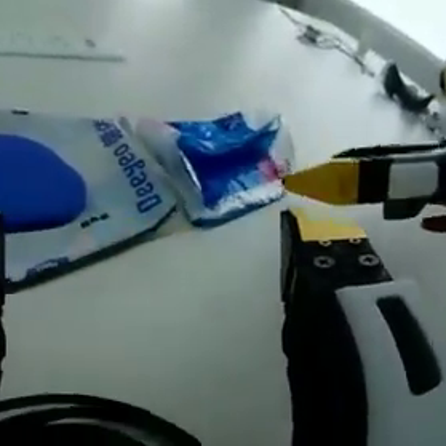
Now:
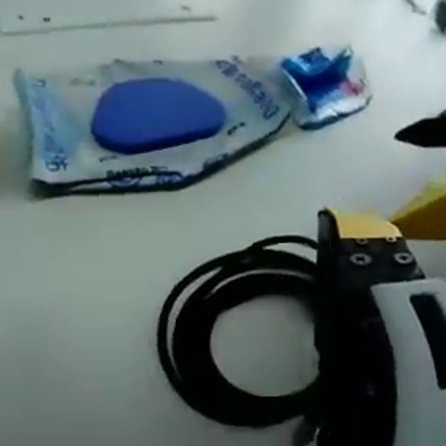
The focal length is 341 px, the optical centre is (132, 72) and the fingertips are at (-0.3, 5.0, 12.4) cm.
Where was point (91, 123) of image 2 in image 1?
out of view
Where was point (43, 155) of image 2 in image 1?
out of view
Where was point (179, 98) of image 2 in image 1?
[31, 167]
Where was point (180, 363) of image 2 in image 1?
out of view
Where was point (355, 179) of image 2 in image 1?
[245, 298]
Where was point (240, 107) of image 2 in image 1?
[109, 191]
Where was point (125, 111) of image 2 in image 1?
out of view
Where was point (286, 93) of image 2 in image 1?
[177, 178]
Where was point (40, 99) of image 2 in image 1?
out of view
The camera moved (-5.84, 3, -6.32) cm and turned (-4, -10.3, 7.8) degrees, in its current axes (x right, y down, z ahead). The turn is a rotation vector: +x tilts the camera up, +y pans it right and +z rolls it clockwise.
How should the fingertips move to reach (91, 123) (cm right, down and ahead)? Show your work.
In image 1: out of view, so can't triangulate
Estimated depth ≈ 24.2 cm
Right of the camera = (x - centre x) · depth / focal length = (91 - 132) · 24.2 / 341 = -2.9 cm
Down from the camera = (y - centre y) · depth / focal length = (123 - 72) · 24.2 / 341 = 3.6 cm
Offset = (right, down, depth) - fingertips = (-2.9, 3.6, 24.2) - (-0.3, 5.0, 12.4) = (-2.6, -1.4, 11.8) cm
Would the fingertips close on that exact spot? no
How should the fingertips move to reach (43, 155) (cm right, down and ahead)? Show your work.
In image 1: out of view, so can't triangulate
Estimated depth ≈ 20.7 cm
Right of the camera ≈ -5.6 cm
Down from the camera ≈ 5.3 cm
Offset = (right, down, depth) - fingertips = (-5.6, 5.3, 20.7) - (-0.3, 5.0, 12.4) = (-5.3, 0.3, 8.3) cm
Would the fingertips close on that exact spot? no
